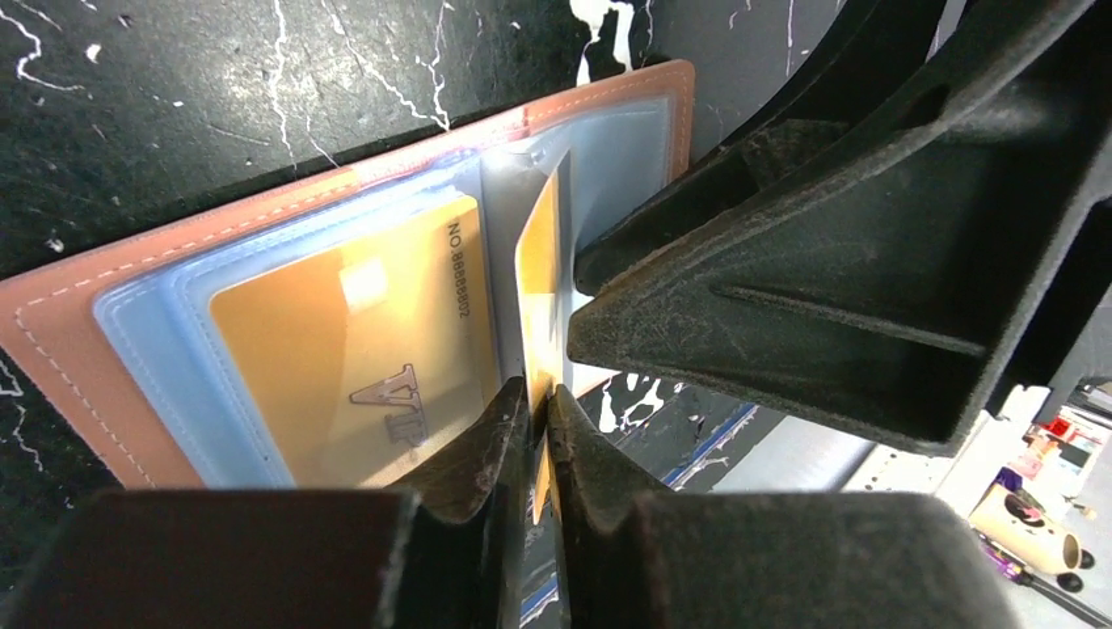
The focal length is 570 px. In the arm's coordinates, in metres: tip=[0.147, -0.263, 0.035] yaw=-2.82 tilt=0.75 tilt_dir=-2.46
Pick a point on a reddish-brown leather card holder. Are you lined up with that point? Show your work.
Reddish-brown leather card holder: pixel (54, 341)
Spot straight below the gripper: (513, 368)
Gap right in the picture: about -0.083 m
Gap up in the picture: about 0.048 m
Picture right, in the arm's axes = (cos(yaw), sin(yaw)) = (cos(-2.82), sin(-2.82)) = (-0.949, -0.316)
Picture up, in the arm's axes = (-sin(yaw), cos(yaw)) = (0.316, -0.949)
Move = gap right * picture right + gap up * picture up = -0.083 * (-0.949, -0.316) + 0.048 * (0.316, -0.949) = (0.094, -0.019) m
New position = tip + move = (0.147, -0.263) + (0.094, -0.019) = (0.241, -0.282) m
Distance to move = sqrt(0.094^2 + (-0.019)^2) = 0.096 m
Lined up (within 0.02 m)? 0.096 >= 0.02, so no
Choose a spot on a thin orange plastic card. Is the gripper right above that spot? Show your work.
Thin orange plastic card: pixel (538, 256)
Spot straight below the gripper: (513, 368)
Gap right in the picture: about 0.000 m
Gap up in the picture: about 0.040 m
Picture right, in the arm's axes = (cos(yaw), sin(yaw)) = (cos(-2.82), sin(-2.82)) = (-0.949, -0.316)
Picture up, in the arm's axes = (-sin(yaw), cos(yaw)) = (0.316, -0.949)
Move = gap right * picture right + gap up * picture up = 0.000 * (-0.949, -0.316) + 0.040 * (0.316, -0.949) = (0.013, -0.038) m
New position = tip + move = (0.147, -0.263) + (0.013, -0.038) = (0.160, -0.301) m
Distance to move = sqrt(0.013^2 + (-0.038)^2) = 0.040 m
Lined up (within 0.02 m)? 0.040 >= 0.02, so no
